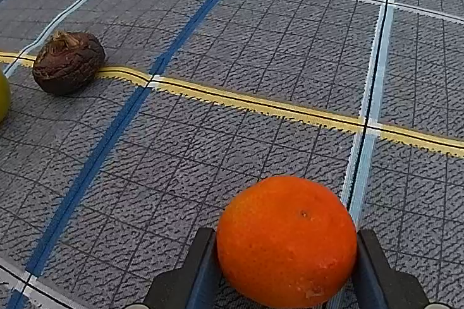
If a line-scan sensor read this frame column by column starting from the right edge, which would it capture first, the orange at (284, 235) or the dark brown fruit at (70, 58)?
the orange
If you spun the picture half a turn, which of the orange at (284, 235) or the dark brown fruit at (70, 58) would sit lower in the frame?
the dark brown fruit
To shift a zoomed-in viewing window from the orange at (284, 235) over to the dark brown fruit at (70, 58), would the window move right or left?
left
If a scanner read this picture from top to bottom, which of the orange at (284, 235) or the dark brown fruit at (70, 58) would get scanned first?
the dark brown fruit
